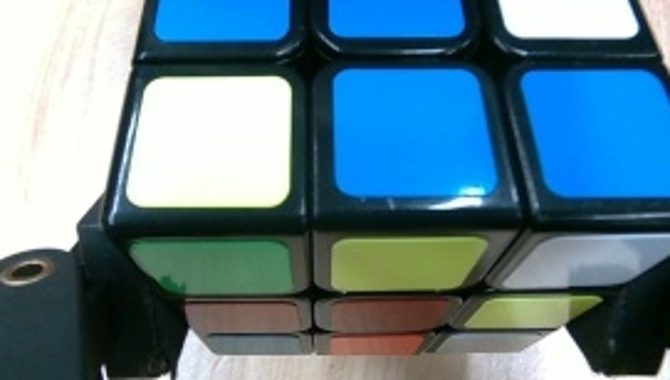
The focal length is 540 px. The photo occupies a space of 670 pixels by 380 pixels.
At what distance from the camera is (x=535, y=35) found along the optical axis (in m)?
0.072

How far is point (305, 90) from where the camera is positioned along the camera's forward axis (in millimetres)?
69

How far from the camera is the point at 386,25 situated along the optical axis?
0.239ft

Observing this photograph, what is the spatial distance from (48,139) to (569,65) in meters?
0.163

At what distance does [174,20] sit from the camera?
7.3 cm

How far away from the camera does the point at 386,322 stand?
89mm

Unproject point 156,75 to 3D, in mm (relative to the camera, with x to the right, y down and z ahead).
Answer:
(-23, -15, 70)

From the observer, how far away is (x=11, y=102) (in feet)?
0.596

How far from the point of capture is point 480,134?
6.6cm

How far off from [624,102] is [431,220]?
1.18 inches

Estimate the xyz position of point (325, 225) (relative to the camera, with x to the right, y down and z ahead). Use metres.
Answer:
(-0.001, 0.004, 0.062)

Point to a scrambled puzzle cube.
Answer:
(399, 132)

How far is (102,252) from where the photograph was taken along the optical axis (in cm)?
7.5

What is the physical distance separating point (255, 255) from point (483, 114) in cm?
3.3

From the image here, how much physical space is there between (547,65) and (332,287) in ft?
0.136
